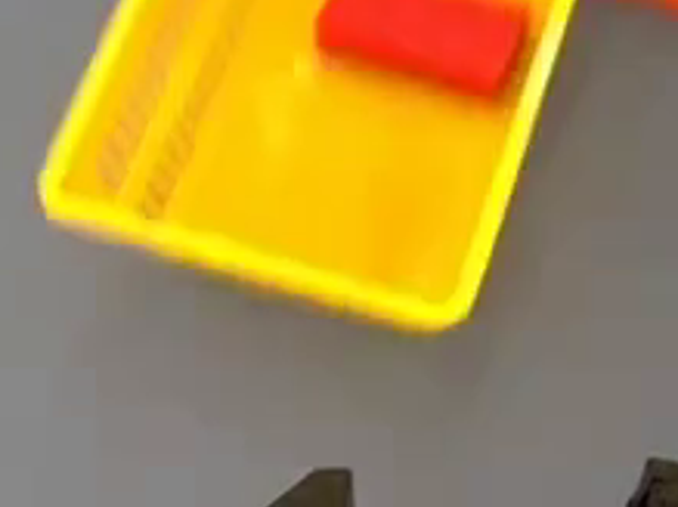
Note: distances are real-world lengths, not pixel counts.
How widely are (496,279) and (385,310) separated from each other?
0.062 meters

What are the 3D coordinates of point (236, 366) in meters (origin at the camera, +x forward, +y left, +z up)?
(0.305, 0.030, -0.035)

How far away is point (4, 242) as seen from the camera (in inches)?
13.07

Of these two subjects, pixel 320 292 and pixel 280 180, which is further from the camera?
pixel 280 180

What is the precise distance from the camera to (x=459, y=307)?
0.811 ft

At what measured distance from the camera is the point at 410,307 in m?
0.250

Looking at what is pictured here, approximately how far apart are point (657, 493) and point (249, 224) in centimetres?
23.5

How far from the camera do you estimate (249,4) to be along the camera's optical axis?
33.3cm

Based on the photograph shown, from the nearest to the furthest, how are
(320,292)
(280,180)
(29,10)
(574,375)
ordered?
(320,292)
(574,375)
(280,180)
(29,10)

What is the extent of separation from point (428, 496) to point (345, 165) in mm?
108

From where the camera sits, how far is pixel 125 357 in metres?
0.311

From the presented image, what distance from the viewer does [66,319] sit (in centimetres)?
31.9

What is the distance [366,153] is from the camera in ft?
1.062

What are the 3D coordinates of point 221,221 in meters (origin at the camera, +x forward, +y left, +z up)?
(0.319, 0.036, 0.010)

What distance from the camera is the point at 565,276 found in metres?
0.301

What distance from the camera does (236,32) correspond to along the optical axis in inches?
13.03

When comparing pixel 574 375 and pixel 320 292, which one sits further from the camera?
pixel 574 375

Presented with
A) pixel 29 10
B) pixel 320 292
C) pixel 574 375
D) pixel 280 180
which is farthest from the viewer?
pixel 29 10

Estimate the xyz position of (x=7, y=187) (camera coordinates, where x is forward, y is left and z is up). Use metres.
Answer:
(0.340, 0.108, 0.021)

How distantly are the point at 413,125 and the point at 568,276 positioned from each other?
0.070 meters

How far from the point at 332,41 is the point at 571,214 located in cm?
9.3

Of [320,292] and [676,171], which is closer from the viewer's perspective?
[320,292]

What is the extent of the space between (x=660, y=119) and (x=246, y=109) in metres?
0.132
